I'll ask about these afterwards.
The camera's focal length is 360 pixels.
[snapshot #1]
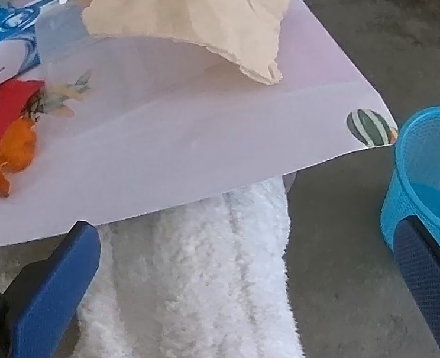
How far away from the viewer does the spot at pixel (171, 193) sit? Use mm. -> 193
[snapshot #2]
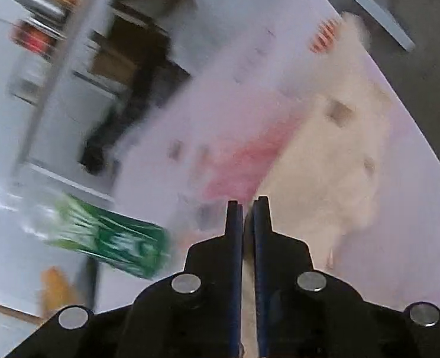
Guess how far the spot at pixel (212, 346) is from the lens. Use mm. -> 73
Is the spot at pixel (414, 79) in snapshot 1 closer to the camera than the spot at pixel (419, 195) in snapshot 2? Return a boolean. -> false
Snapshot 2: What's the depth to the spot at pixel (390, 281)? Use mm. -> 189
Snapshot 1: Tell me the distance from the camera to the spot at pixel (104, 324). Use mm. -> 187
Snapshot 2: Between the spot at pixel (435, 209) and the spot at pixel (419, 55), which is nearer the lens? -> spot at pixel (435, 209)
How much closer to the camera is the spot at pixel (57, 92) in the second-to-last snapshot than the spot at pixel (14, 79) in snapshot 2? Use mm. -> 974
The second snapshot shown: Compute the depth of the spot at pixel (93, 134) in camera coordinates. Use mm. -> 1358
